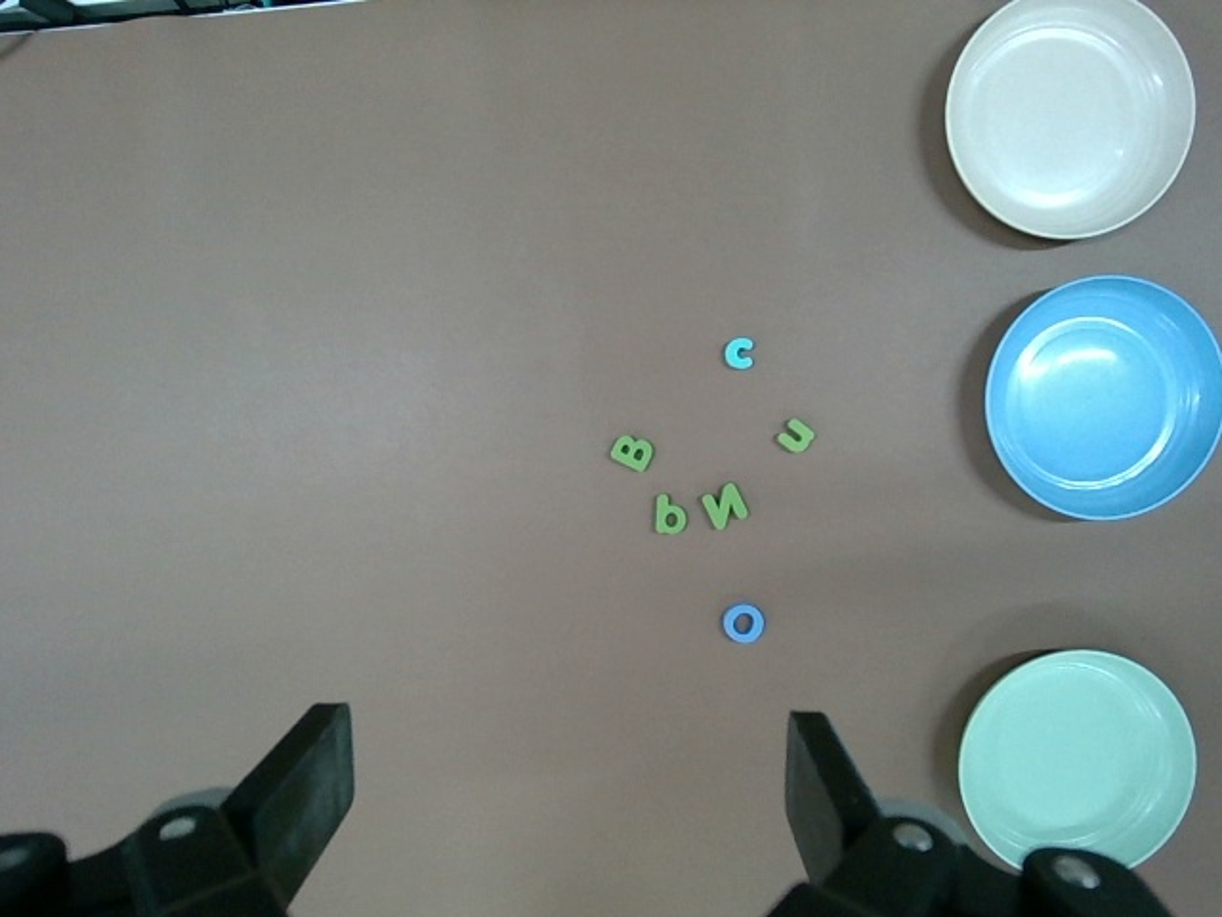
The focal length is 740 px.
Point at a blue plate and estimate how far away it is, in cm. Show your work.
Location: (1104, 373)
Endpoints: (1103, 276), (1103, 518)
Apparent size = 518 − 276 = 242 px
Actual size ≈ 19.9 cm
Distance from the camera = focal length × actual size / apparent size = 740 × 19.9 / 242 = 60.9 cm
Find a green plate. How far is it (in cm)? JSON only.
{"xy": [1079, 749], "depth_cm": 63.0}
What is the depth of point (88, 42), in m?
0.60
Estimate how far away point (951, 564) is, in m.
0.63
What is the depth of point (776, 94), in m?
0.61
